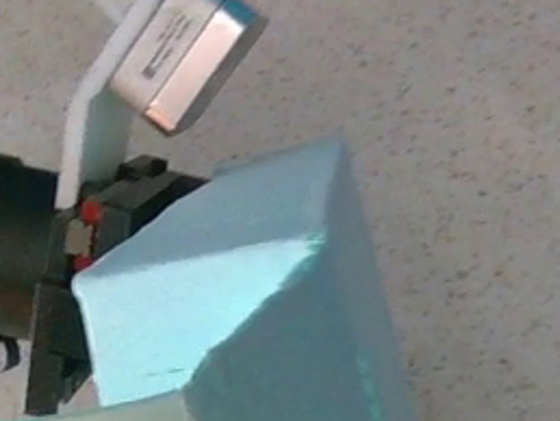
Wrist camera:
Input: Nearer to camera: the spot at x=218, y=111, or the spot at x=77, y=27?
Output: The spot at x=218, y=111 sits closer.
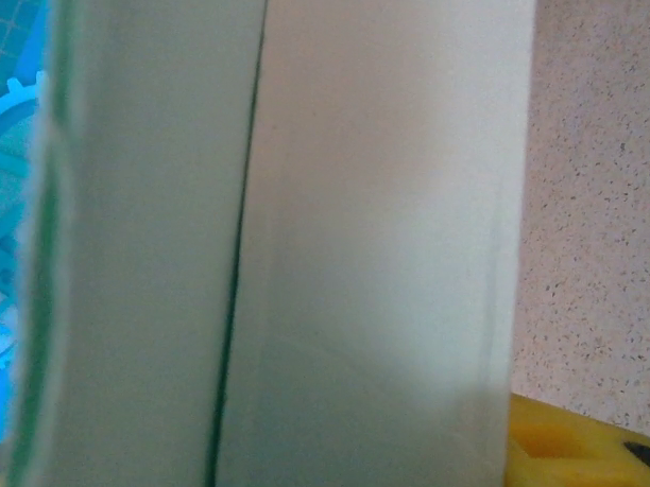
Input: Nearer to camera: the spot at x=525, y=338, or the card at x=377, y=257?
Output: The card at x=377, y=257 sits closer.
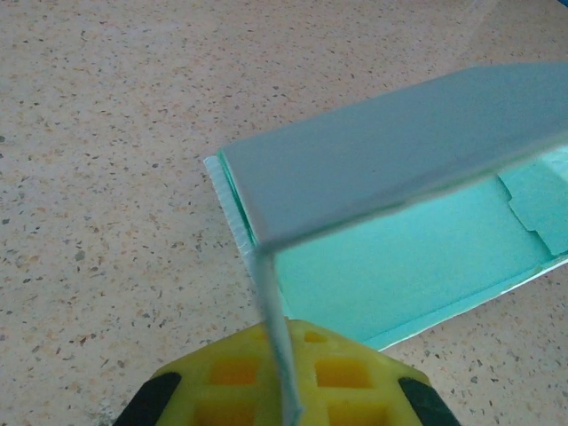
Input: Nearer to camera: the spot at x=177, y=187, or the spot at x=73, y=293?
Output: The spot at x=73, y=293 sits closer.
